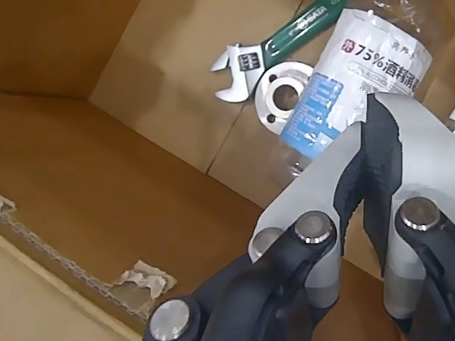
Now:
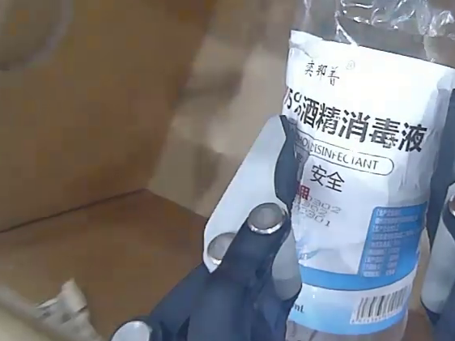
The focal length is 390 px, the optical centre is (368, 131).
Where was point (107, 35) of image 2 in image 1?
out of view
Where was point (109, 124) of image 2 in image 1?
[47, 9]
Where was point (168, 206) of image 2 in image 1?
[105, 114]
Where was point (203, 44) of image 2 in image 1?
out of view
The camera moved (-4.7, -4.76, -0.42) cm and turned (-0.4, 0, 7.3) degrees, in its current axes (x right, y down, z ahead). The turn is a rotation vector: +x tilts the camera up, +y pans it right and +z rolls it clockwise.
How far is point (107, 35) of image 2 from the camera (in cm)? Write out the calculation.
Match in image 1: out of view, so can't triangulate
Estimated depth ≈ 21.1 cm
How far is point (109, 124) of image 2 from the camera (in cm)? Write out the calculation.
Match in image 1: (47, 9)
Lens distortion: too large to triangulate
Estimated depth ≈ 23.7 cm
